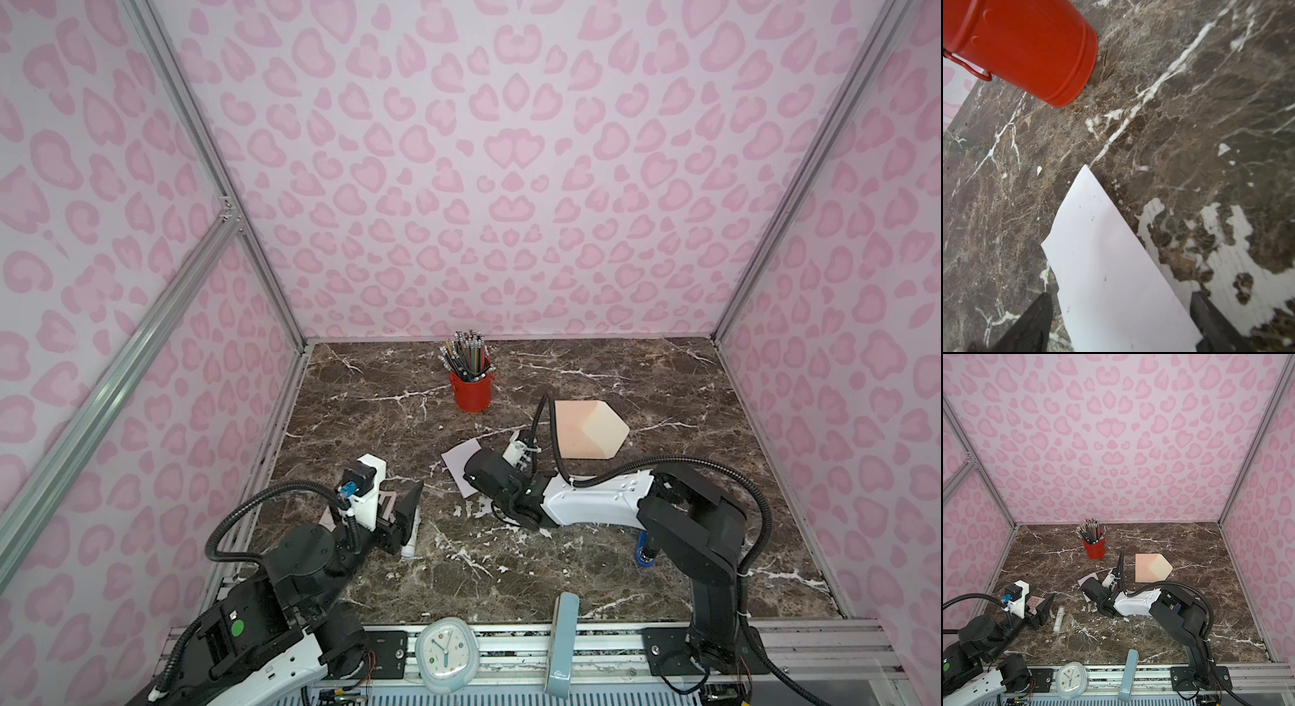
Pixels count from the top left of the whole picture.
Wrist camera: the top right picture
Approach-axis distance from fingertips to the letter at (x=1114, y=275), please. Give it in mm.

31 millimeters

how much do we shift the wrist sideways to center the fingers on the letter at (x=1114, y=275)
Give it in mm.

3 millimeters to the left

